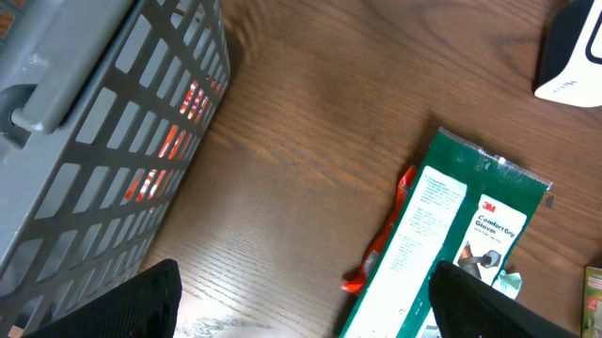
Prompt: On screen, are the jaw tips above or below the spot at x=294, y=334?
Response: The jaw tips appear above the spot at x=294, y=334 in the photo.

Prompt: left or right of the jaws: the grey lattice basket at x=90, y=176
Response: Should be left.

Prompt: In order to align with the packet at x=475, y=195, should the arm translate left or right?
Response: Right, that's it.

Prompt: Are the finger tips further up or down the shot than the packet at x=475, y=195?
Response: In the shot, the finger tips appear further down.

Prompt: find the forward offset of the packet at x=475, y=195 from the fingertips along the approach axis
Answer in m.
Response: Something like 0.213 m.

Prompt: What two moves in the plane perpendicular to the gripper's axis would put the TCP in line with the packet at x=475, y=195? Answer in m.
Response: Go 0.187 m to the right and 0.099 m down.

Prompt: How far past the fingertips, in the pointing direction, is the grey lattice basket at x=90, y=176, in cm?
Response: Something like 6.8 cm.

